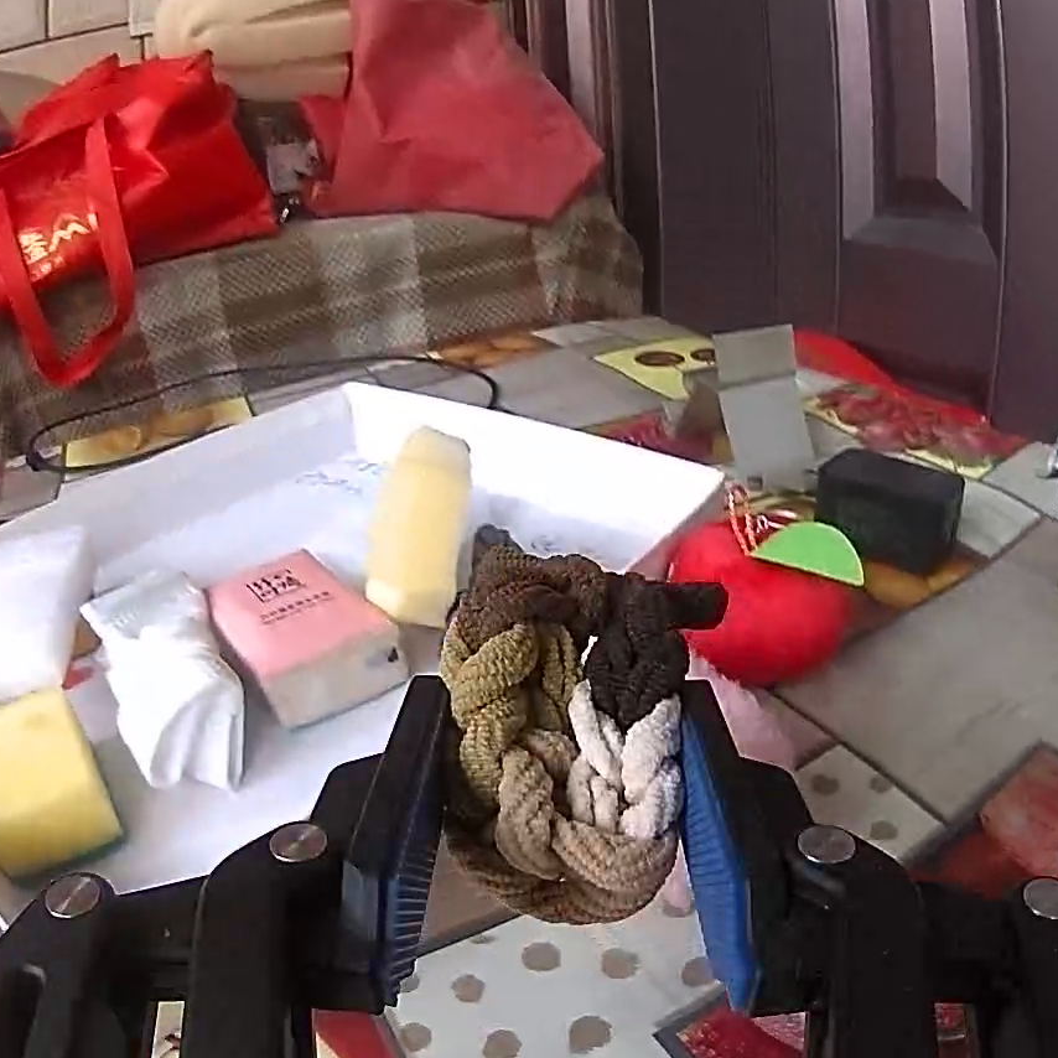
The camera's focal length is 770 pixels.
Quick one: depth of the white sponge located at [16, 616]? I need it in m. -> 0.215 m
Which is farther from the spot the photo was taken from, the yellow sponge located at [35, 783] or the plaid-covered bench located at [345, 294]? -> the plaid-covered bench
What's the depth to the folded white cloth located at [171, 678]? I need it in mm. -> 206 mm
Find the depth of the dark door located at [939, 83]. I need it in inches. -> 24.3 in
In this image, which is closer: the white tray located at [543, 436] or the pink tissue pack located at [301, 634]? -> the pink tissue pack
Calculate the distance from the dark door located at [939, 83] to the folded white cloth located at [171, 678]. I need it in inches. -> 32.3 in
